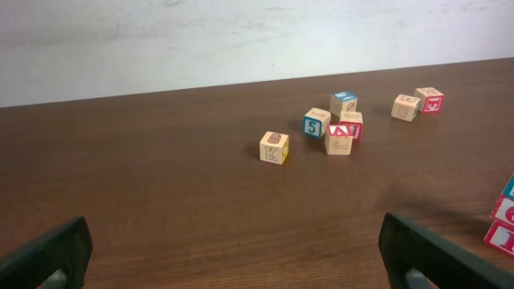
Please say distance from gripper finger tip until the blue-printed block at pixel [510, 192]. In inches, please. -> 10.4 in.
Please say distance from gripper finger tip until the red-printed block at pixel [504, 238]. In inches, please. -> 11.5 in.
Please say distance from gripper finger tip until the cube at pixel [276, 140]. In inches, please. -> 11.4 in.
